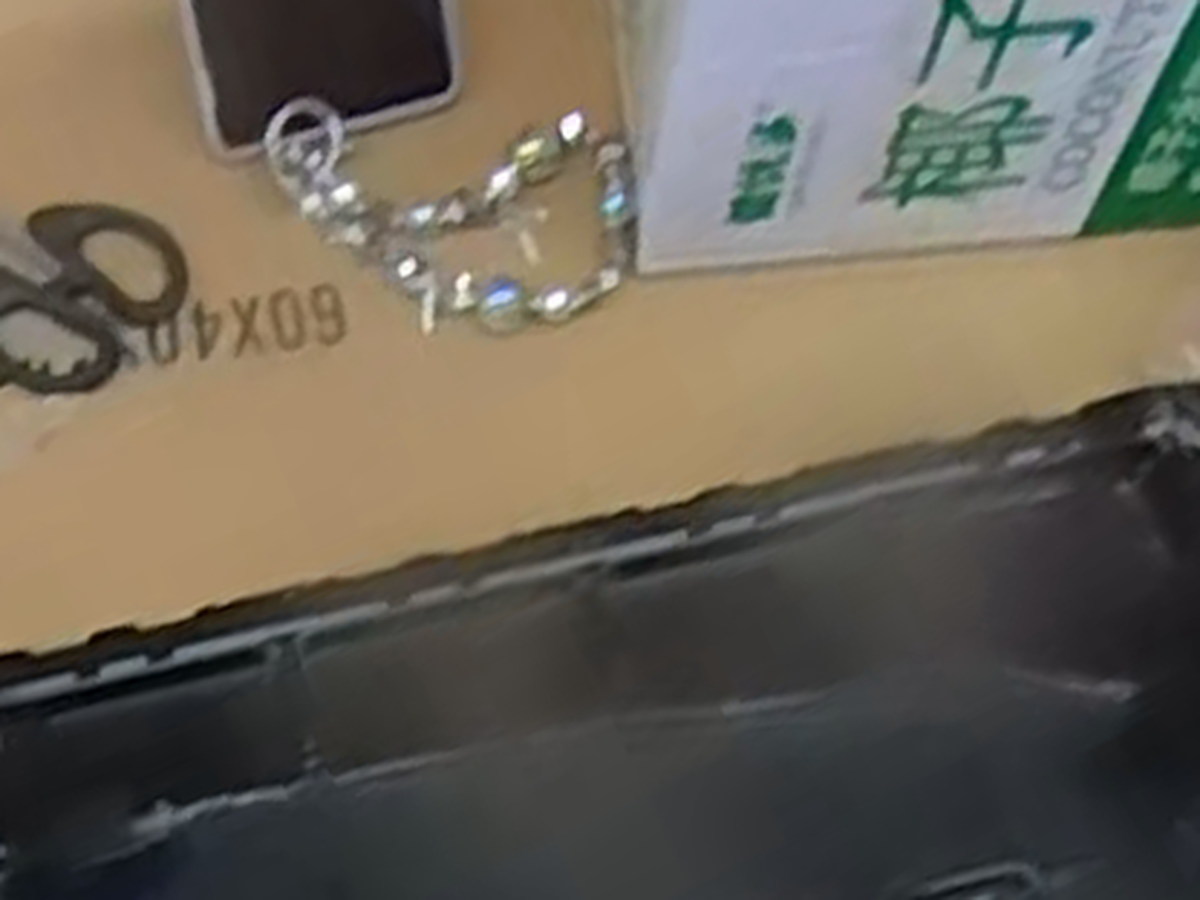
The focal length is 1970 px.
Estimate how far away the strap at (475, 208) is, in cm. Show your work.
Edges: (271, 170), (633, 182)
Actual size ≈ 10.5 cm
Size in pixels = √((633 − 271)² + (182 − 170)²) = 362 px
Depth = focal length × actual size / size in pixels = 1970 × 10.5 / 362 = 57.1 cm
